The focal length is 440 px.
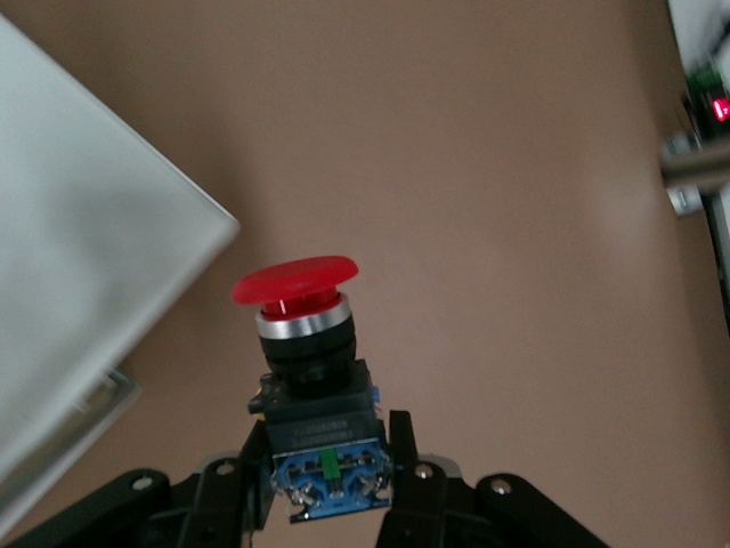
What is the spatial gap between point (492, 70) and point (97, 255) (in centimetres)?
37.8

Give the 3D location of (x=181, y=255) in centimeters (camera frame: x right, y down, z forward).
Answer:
(-11.2, -1.2, 26.4)

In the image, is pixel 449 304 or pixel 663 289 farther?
pixel 663 289

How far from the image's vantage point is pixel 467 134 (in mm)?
429

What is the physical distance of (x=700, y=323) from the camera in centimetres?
48.3

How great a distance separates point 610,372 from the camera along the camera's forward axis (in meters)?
0.472

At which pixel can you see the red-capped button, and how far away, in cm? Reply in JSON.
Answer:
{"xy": [298, 285], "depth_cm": 13.2}

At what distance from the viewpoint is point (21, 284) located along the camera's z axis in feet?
0.827

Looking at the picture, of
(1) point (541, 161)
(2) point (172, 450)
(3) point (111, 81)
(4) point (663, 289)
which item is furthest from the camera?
(4) point (663, 289)

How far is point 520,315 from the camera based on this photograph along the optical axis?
17.82 inches

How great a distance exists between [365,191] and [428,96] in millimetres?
109

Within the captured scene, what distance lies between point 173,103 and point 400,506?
1.308 ft

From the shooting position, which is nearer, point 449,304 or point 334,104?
point 334,104

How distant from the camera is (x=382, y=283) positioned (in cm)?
43.0

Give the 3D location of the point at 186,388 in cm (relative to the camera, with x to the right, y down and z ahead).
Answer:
(-17.0, 10.6, 41.2)

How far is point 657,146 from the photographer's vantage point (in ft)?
1.502

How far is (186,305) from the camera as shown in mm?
406

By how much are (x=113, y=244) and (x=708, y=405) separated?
0.607 meters
